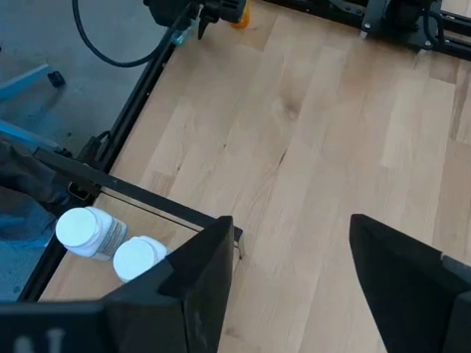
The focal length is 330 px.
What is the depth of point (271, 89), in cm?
53.3
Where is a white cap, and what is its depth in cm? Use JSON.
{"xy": [76, 228], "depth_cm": 31.9}
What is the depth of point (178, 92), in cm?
52.6
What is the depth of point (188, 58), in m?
0.55
